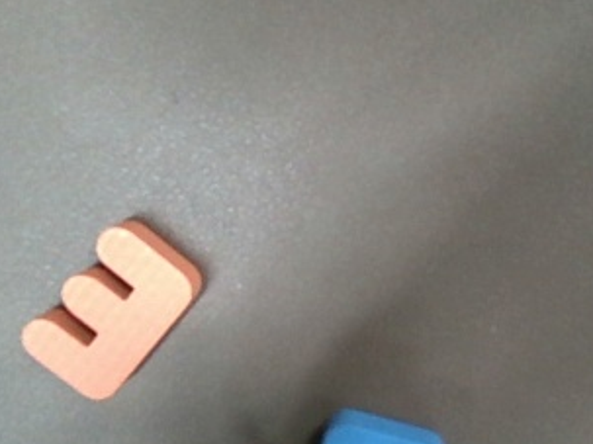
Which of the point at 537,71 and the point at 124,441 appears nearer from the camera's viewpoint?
the point at 537,71

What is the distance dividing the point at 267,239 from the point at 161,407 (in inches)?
1.64

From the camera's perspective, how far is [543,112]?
0.138 metres

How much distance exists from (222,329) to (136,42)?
5.6 centimetres

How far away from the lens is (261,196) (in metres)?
0.147

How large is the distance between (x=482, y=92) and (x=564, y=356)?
5.5 cm

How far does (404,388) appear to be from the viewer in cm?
15.1

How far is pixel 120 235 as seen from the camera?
0.473ft

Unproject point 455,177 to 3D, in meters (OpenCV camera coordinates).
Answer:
(0.030, -0.009, 0.142)

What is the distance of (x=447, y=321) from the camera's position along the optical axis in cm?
14.7

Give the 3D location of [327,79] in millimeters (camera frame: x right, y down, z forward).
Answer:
(6, -26, 142)

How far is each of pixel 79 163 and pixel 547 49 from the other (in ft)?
0.295

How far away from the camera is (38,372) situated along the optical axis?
159 millimetres

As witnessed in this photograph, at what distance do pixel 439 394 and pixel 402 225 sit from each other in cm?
3.5

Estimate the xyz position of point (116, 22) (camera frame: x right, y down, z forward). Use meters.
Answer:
(-0.032, -0.036, 0.145)

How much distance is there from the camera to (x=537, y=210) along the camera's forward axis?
141 mm

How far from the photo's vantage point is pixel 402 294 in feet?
0.483

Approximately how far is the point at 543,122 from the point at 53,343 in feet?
0.332

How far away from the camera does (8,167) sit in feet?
0.498
